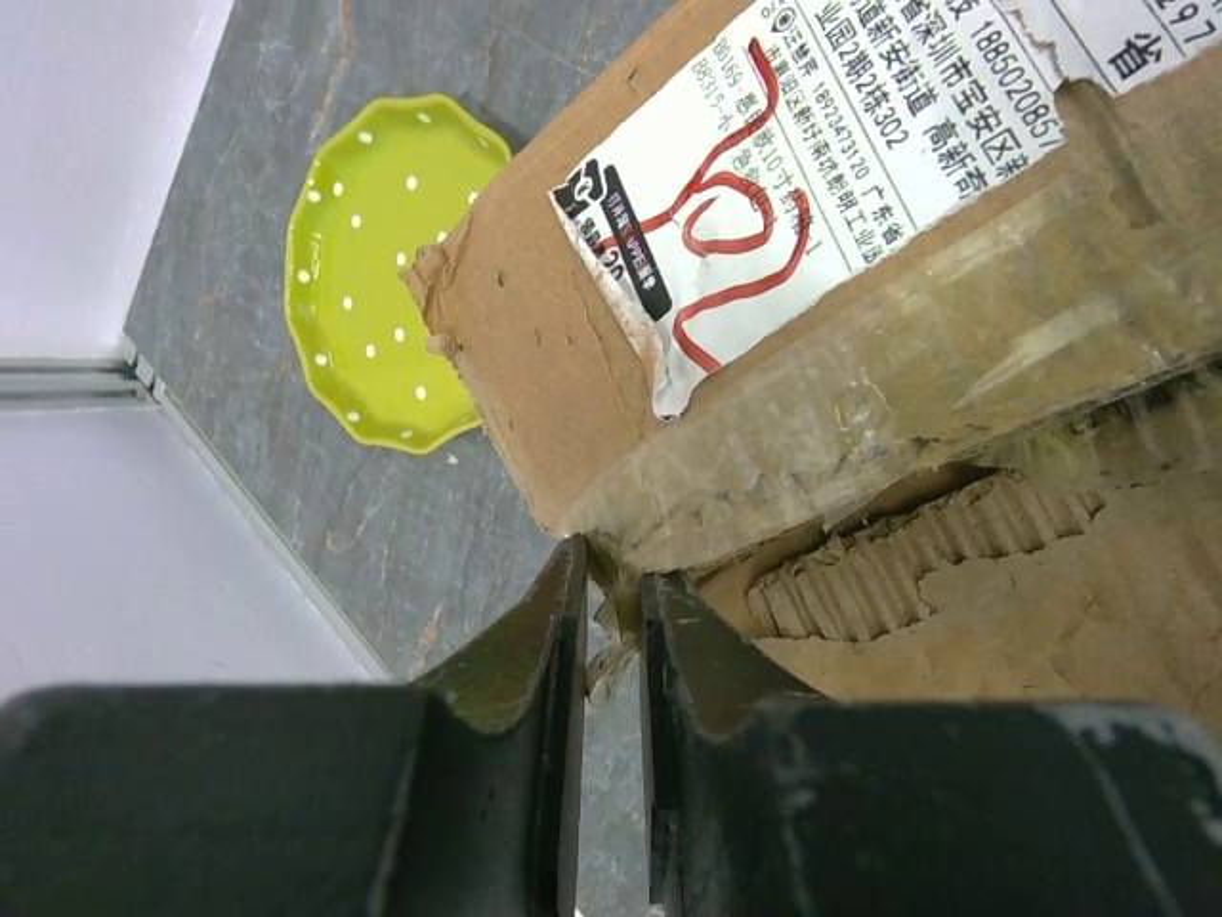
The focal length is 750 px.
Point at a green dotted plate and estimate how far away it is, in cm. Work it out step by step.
Location: (392, 182)
Endpoints: (369, 444), (409, 100)
Size in pixels = √((409 - 369)² + (444 - 100)²) = 346 px
Actual size ≈ 19.3 cm
Depth = focal length × actual size / size in pixels = 750 × 19.3 / 346 = 41.8 cm
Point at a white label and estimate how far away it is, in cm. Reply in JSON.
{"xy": [833, 125], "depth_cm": 13.3}
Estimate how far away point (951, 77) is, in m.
0.12
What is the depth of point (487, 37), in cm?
40.1
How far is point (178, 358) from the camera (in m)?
0.57
